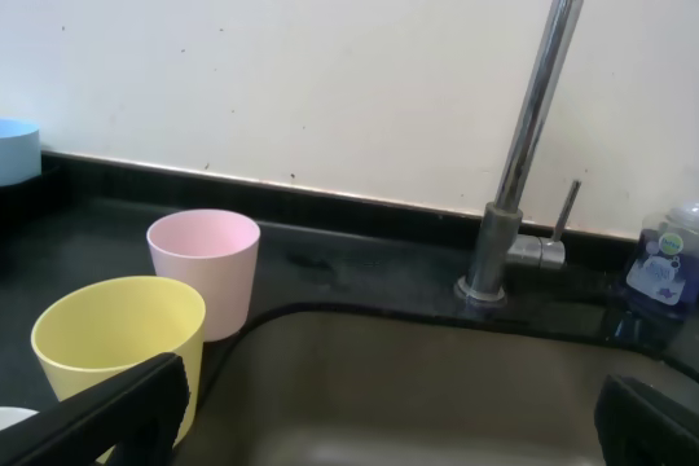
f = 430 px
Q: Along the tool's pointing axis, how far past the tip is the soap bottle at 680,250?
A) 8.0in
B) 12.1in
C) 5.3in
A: B) 12.1in
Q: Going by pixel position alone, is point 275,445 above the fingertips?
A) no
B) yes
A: A) no
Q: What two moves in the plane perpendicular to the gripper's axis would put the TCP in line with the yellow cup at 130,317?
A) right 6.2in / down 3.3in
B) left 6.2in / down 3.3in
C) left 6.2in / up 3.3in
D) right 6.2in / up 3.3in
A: B) left 6.2in / down 3.3in
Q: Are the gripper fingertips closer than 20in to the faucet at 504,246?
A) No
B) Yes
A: B) Yes
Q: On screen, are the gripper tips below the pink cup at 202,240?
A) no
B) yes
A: B) yes
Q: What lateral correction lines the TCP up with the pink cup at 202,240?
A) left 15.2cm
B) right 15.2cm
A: A) left 15.2cm
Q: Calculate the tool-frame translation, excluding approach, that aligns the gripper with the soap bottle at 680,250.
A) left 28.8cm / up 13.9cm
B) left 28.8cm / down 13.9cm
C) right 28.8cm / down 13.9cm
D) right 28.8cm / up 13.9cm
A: C) right 28.8cm / down 13.9cm
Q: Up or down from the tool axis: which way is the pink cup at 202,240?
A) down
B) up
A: A) down
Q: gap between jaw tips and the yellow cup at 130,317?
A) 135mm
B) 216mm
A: B) 216mm
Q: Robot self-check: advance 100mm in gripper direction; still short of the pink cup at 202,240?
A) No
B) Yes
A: B) Yes
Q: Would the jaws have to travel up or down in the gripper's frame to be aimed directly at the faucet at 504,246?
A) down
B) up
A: A) down
